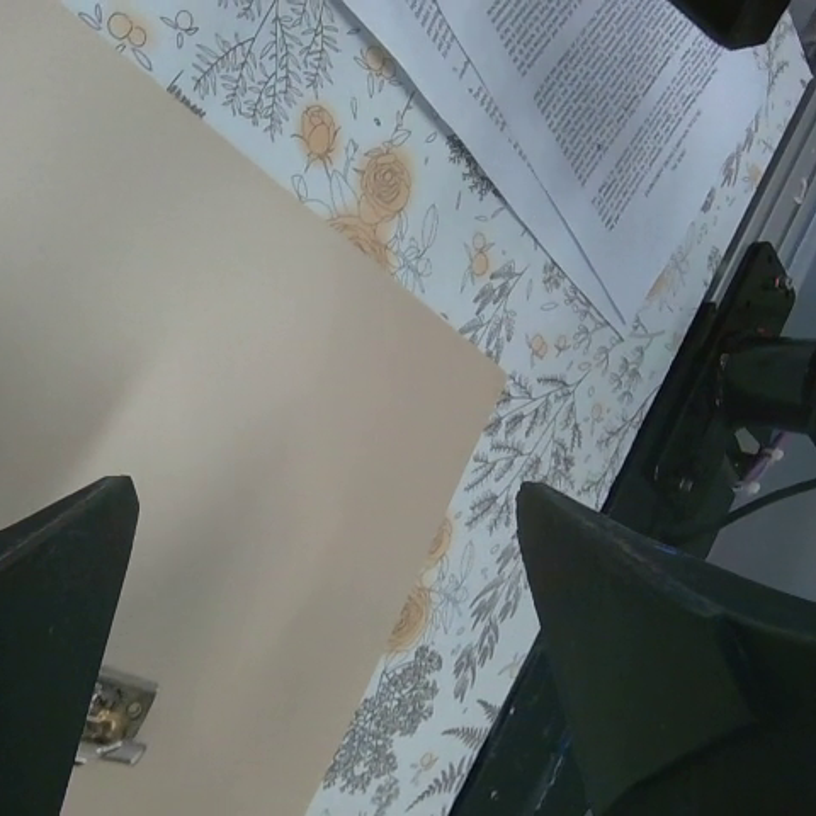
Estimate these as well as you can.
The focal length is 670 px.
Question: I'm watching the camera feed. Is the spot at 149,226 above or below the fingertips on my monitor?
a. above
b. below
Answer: a

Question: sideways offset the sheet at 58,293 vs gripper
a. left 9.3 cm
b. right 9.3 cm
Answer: a

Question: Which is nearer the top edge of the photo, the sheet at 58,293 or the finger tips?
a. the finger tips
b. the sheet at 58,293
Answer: b

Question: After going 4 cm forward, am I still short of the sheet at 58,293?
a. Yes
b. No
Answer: a

